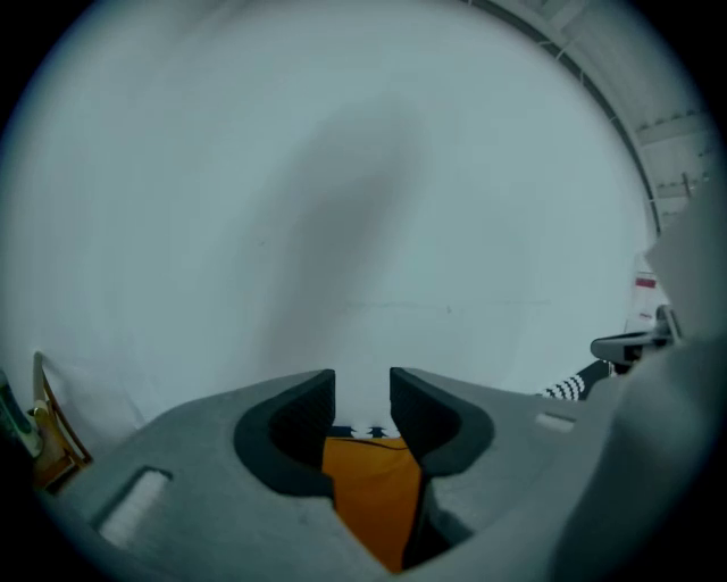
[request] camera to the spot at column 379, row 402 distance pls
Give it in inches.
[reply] 12.6
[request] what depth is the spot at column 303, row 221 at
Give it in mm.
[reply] 275
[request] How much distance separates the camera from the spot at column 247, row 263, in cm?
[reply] 27.8
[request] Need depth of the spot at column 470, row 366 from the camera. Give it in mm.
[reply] 322
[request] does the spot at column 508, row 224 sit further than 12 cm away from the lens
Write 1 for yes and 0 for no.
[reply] 1
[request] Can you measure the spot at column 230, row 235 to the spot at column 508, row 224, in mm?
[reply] 560
